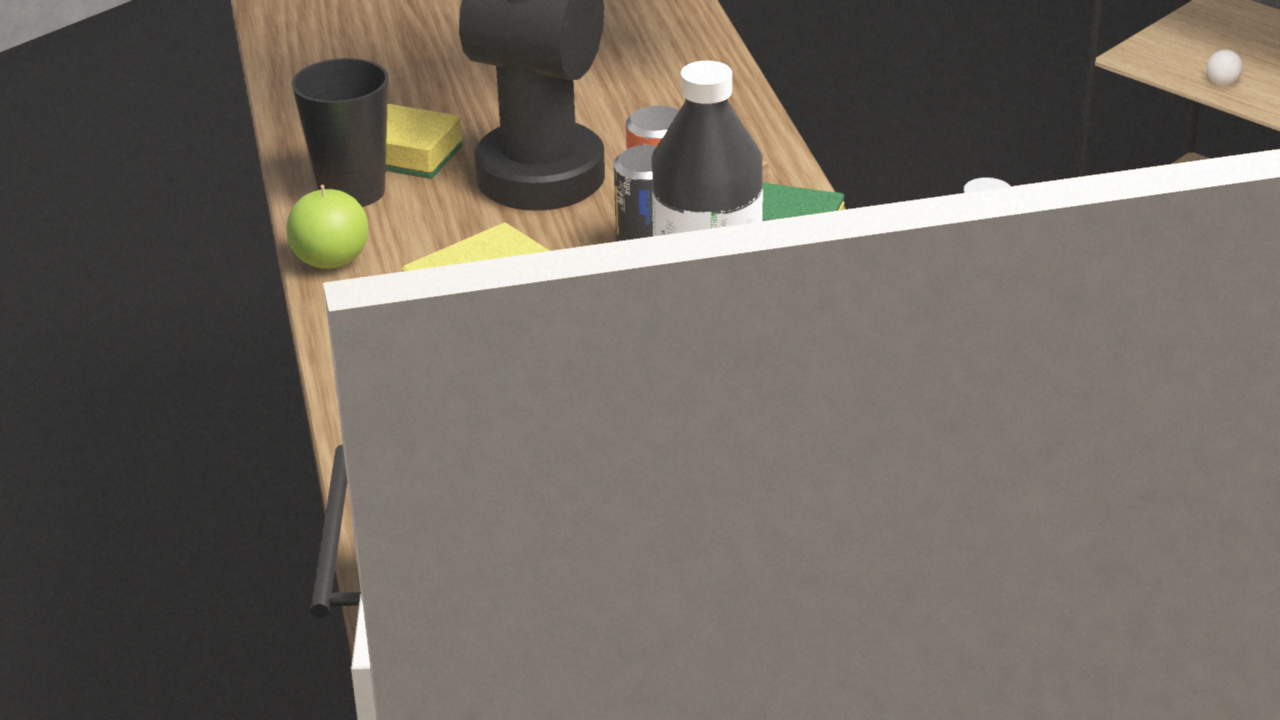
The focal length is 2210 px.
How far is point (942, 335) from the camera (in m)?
0.883
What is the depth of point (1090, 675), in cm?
101.0
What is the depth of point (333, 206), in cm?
187.4
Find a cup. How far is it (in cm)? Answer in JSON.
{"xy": [345, 125], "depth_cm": 193.4}
